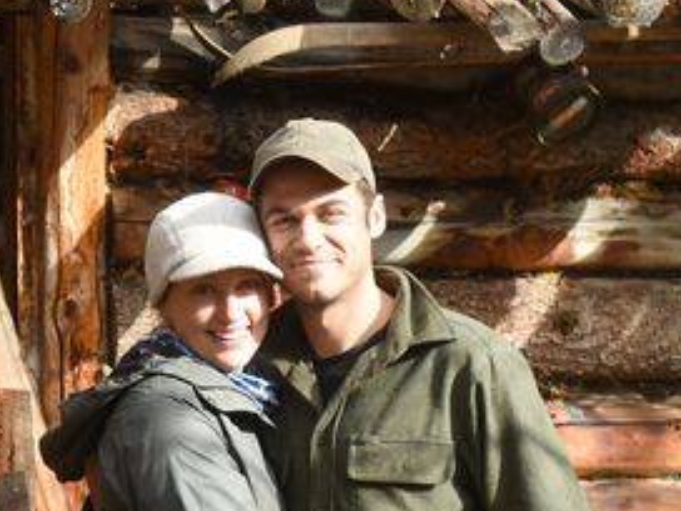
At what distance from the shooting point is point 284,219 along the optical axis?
14.1 ft

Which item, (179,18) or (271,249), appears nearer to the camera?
(271,249)

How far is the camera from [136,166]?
6.48m

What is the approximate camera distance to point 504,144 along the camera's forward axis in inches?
271

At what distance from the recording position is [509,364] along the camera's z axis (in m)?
4.31

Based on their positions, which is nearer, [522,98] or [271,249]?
[271,249]

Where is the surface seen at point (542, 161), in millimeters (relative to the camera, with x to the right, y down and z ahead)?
(601, -281, 6900)

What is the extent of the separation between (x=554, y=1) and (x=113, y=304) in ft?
4.86

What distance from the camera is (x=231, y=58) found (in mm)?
6433

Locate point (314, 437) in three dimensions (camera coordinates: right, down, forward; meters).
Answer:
(-0.05, 0.34, 4.31)

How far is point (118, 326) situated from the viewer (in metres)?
6.40

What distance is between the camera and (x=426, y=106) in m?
6.88

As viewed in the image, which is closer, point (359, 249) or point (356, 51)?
point (359, 249)

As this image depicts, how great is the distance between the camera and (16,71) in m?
6.31

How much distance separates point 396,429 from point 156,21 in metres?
2.53

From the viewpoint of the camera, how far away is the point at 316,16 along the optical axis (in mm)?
6838

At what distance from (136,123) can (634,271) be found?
5.57 ft

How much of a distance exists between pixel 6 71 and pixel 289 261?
231cm

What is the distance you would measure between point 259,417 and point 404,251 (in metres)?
2.57

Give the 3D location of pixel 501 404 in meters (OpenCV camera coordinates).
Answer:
(0.29, 0.27, 4.23)

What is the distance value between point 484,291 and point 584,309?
333 millimetres
